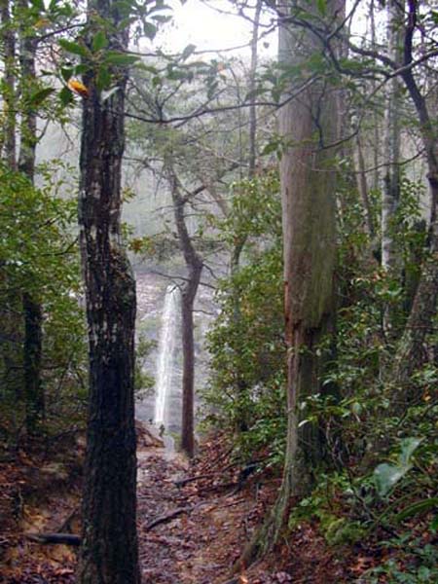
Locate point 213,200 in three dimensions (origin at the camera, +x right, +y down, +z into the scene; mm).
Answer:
(-130, -2206, 13930)

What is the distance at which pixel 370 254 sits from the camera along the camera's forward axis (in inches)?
293

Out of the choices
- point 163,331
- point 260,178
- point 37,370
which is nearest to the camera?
point 37,370

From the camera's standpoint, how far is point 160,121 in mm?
2559

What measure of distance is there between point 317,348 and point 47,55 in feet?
19.7

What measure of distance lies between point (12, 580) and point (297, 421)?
2.61 m

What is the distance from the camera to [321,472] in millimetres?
4609

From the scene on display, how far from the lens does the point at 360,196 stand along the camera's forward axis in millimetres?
9602

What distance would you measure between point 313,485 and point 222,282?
4841mm

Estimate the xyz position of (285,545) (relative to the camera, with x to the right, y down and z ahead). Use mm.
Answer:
(504, 1918, 4348)

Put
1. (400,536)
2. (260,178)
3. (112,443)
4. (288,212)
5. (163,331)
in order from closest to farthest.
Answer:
(400,536)
(112,443)
(288,212)
(260,178)
(163,331)

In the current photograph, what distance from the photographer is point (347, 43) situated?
290 centimetres

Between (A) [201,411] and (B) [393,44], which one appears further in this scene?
(A) [201,411]

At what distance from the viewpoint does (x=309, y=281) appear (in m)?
4.87

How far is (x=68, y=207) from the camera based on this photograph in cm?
641

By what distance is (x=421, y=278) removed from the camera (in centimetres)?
382

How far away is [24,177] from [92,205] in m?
2.06

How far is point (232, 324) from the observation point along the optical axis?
28.8 feet

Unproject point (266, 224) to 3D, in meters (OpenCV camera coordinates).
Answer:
(0.67, -0.96, 8.13)

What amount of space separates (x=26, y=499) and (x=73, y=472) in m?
1.21

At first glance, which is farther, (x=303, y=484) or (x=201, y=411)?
(x=201, y=411)

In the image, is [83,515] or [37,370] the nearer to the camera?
[83,515]

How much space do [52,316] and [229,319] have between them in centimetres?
292
